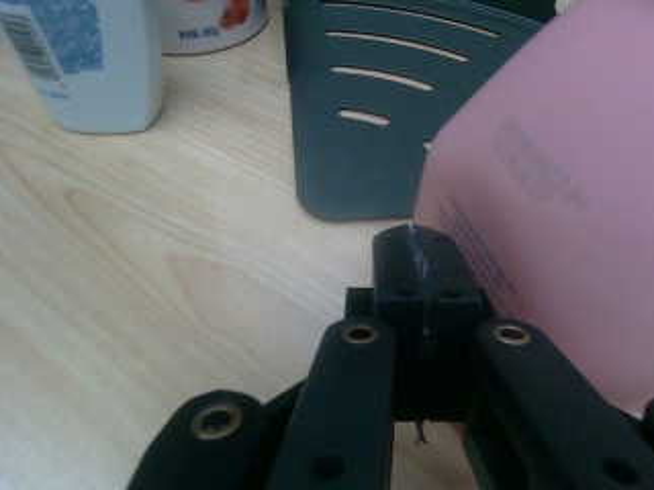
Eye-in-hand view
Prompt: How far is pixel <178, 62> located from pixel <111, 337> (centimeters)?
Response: 16.6

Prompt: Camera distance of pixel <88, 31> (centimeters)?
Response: 17.2

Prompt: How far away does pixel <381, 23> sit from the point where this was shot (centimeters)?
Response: 27.6

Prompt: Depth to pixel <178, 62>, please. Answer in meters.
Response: 0.248

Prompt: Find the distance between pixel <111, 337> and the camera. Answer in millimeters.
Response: 145

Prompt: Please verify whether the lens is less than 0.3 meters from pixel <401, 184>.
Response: yes

